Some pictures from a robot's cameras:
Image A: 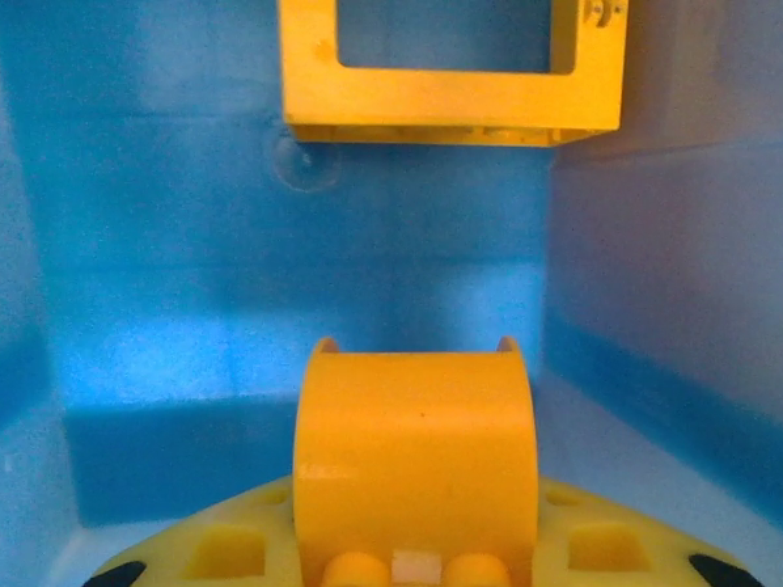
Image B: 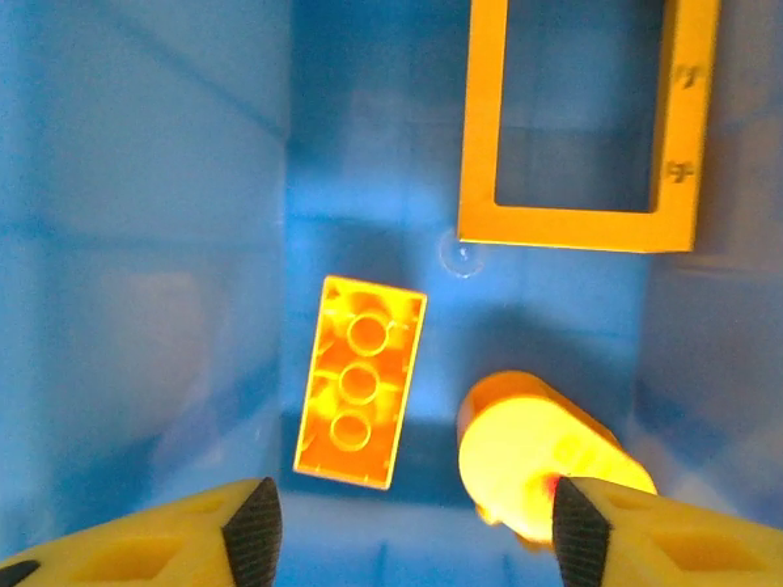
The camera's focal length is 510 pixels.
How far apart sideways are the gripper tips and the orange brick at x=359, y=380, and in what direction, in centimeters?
1.7 cm to the left
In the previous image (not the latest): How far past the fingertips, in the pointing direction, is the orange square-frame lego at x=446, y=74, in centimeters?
about 3.3 cm
